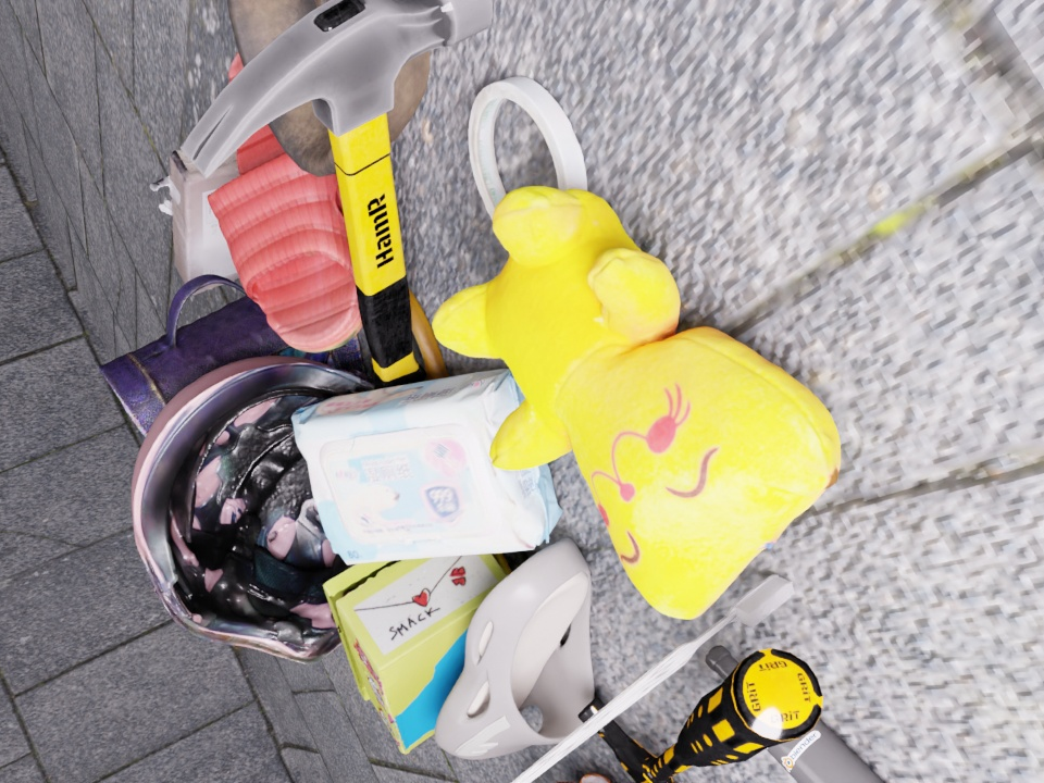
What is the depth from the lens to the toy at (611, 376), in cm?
46.0
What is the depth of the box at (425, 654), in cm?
79.0
